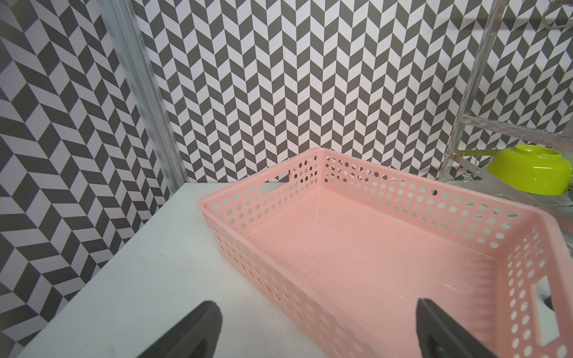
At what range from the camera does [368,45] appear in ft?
1.224

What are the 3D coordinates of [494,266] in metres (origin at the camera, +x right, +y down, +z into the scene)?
(0.261, 0.101, 0.259)

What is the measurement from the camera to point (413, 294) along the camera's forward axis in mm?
228

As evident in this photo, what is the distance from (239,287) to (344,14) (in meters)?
0.438

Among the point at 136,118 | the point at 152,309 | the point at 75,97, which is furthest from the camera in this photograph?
the point at 136,118

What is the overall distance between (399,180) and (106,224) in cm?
48.4

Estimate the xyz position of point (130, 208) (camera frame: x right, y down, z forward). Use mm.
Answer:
(-310, 44, 380)

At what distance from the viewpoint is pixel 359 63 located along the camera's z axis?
1.268 ft

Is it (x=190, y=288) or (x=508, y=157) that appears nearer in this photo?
(x=190, y=288)

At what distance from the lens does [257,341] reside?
0.633 feet

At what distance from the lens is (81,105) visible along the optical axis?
11.81 inches

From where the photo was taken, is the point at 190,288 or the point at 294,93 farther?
the point at 294,93

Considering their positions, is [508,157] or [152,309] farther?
[508,157]

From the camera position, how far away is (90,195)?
12.21 inches

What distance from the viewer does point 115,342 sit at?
0.642 feet

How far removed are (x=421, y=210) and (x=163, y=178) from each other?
53.4 centimetres

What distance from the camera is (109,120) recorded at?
34.4cm

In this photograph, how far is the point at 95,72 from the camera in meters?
0.324

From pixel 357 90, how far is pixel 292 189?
9.21 inches

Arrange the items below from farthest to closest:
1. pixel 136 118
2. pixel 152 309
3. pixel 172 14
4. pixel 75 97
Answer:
1. pixel 136 118
2. pixel 172 14
3. pixel 75 97
4. pixel 152 309

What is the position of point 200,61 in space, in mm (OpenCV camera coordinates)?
(-176, -217, 381)

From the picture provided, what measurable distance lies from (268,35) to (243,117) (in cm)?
14.9

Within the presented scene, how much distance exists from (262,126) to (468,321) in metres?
0.423
